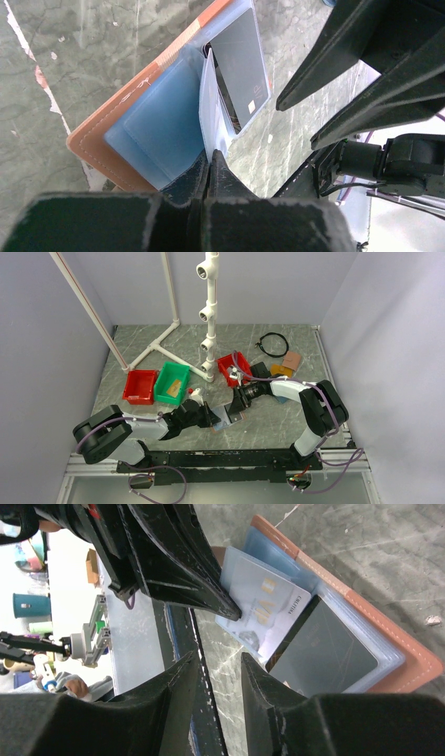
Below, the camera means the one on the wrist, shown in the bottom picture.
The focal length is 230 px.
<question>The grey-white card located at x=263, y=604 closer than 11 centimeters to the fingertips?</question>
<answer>Yep.</answer>
